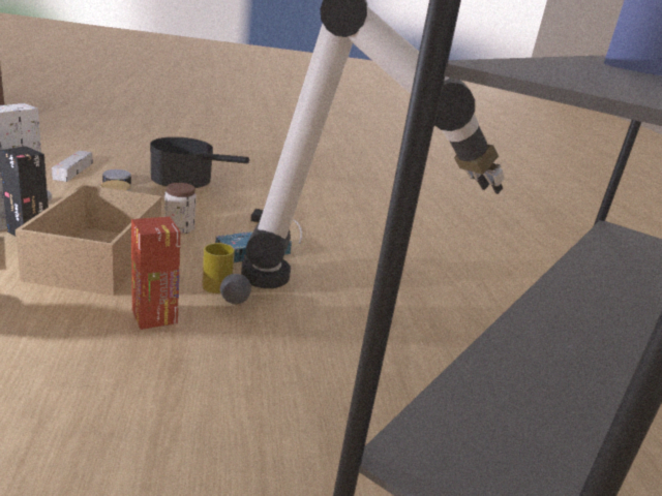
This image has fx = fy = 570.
1. checking depth order, the surface at 569,492 or the ball located at 235,288 nearer the camera?
A) the ball located at 235,288 B) the surface at 569,492
B
2. From the camera, how far is the box located at 23,185?
A) 4 feet B) 7 feet
A
3. How far apart, point to point, are the ball located at 235,288 and the box located at 23,185?
2 feet
4. Along the viewing direction, how far away is the surface at 74,261?
A) 4 feet B) 6 feet
A
5. What is the distance between the camera and the surface at 29,212?
A) 4 feet B) 9 feet C) 2 feet D) 18 feet
A
6. Please compute the straight-line distance between the surface at 74,261 and the surface at 265,494.
2 feet
